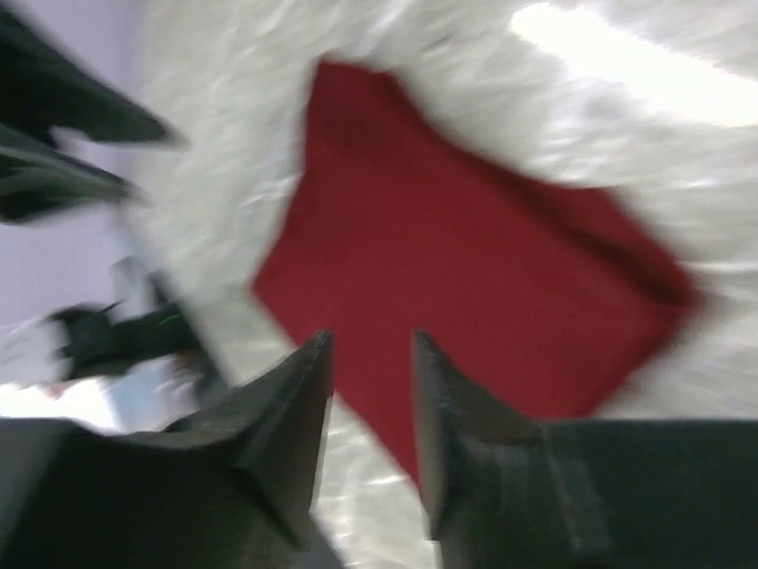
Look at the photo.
the red cloth at 540,287 separation from fingertips	116 mm.
